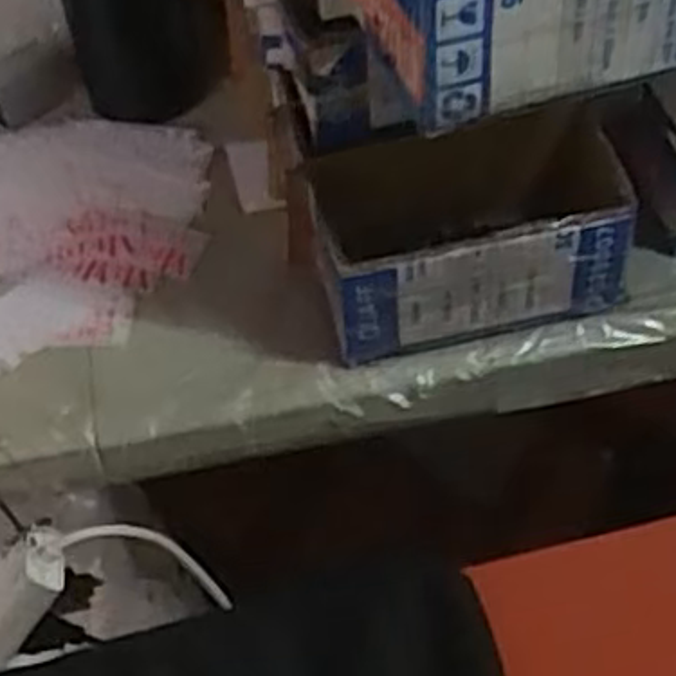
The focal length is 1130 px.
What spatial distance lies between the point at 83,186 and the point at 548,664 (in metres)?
0.459

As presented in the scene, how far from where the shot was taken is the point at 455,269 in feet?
1.826

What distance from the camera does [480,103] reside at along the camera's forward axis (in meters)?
0.469

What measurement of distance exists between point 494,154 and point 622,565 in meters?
0.284

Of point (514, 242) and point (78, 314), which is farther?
point (78, 314)

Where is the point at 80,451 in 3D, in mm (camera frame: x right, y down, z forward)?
(-135, 60, 595)

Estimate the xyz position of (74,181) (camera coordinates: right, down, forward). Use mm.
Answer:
(-164, -98, 705)

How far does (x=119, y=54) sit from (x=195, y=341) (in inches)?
10.77

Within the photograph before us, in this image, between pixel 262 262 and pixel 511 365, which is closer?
pixel 511 365

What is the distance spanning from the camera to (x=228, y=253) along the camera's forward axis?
0.692 metres

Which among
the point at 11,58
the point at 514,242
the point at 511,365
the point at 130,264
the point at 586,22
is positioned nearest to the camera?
the point at 586,22

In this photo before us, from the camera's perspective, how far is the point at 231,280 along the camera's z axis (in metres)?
0.700

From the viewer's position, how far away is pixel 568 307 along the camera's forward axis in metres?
0.604

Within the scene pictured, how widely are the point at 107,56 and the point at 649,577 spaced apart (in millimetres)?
577

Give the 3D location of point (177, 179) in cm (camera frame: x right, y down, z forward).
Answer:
(-10.0, -9.9, 70.4)

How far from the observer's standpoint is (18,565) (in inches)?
25.19

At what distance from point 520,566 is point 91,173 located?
43.1 cm

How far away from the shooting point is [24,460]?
593 mm

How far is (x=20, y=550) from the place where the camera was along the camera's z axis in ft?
2.105

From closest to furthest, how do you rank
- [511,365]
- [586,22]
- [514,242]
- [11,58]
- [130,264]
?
[586,22]
[514,242]
[511,365]
[130,264]
[11,58]

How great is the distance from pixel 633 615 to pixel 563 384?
26.9 cm

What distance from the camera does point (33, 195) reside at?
709mm

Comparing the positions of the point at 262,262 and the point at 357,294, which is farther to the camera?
the point at 262,262
